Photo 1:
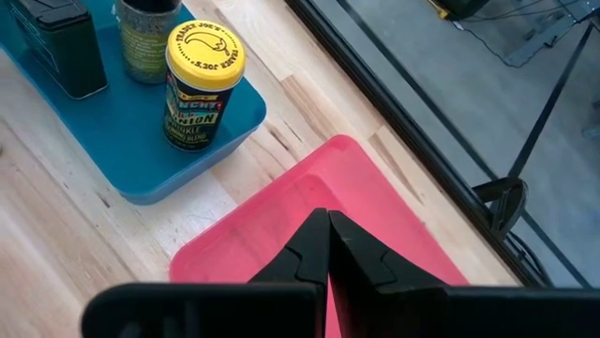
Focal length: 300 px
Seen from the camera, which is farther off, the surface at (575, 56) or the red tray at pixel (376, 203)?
the surface at (575, 56)

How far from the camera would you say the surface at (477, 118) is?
6.6 feet

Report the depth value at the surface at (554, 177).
7.0 feet

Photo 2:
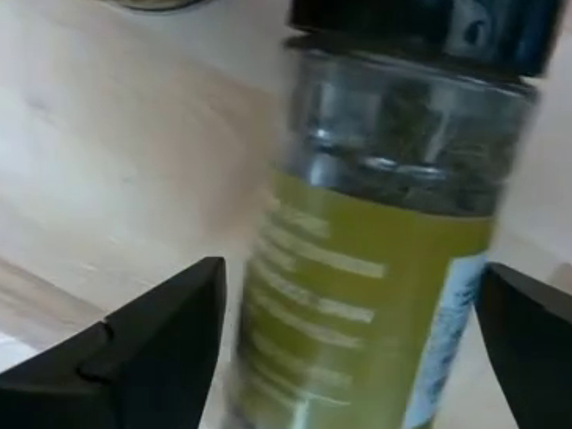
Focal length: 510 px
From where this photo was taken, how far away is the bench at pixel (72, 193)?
0.4 feet

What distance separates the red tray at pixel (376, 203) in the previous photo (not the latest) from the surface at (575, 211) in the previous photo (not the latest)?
8.4 feet

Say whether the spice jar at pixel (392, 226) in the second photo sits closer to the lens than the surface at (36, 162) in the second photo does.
yep

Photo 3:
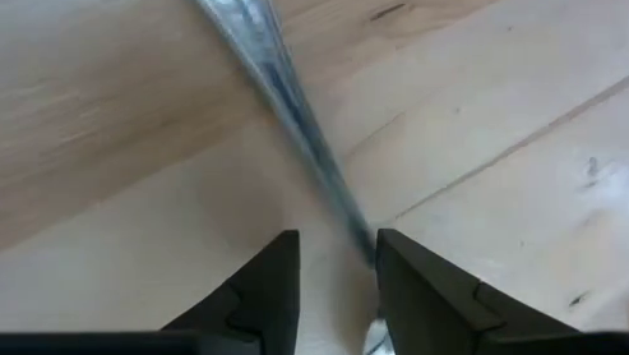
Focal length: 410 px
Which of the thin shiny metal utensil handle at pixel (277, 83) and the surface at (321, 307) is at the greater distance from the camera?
the surface at (321, 307)

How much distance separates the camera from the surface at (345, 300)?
0.4 feet

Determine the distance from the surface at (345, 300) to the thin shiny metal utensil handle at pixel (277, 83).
0.2 feet

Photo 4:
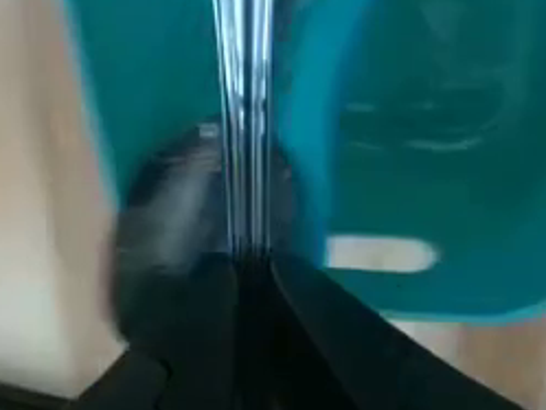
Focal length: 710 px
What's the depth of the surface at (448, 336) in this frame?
0.8 feet

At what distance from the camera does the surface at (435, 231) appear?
0.6 feet

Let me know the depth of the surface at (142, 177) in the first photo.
0.8 feet

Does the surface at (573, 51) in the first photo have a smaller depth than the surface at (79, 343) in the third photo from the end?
nope

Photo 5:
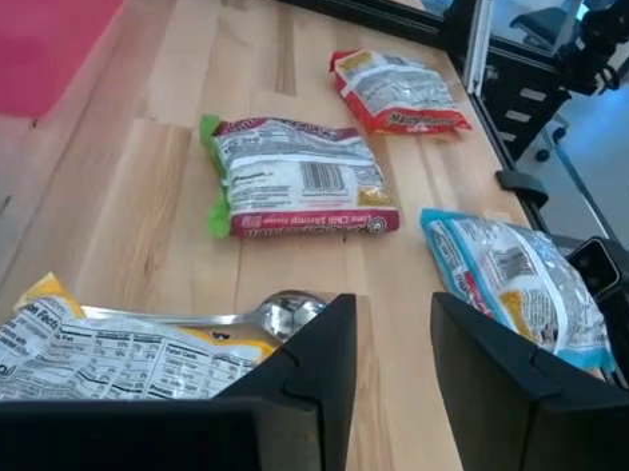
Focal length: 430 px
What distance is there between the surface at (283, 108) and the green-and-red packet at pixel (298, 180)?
0.5 feet

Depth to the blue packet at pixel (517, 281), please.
0.9 feet

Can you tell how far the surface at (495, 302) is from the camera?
0.9 feet

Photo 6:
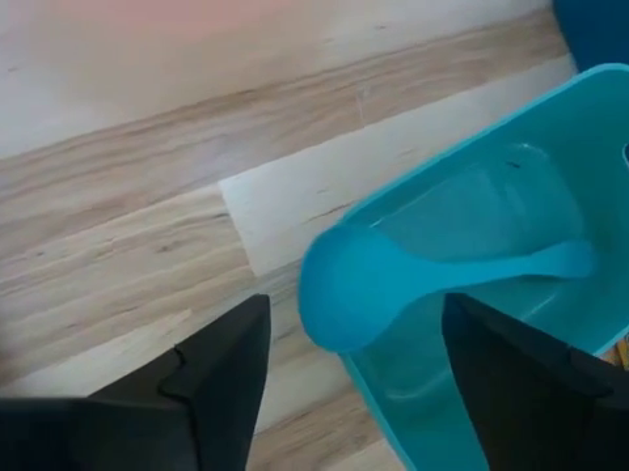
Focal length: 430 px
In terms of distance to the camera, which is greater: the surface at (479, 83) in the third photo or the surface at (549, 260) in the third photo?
the surface at (549, 260) in the third photo

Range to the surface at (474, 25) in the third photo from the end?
0.6 feet

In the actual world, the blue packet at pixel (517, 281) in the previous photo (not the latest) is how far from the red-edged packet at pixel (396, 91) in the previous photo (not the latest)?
0.8 feet

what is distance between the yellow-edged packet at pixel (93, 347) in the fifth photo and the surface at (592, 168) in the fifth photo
8.8 feet

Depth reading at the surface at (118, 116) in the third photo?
0.3 feet

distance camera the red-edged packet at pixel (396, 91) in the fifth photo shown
1.4 feet

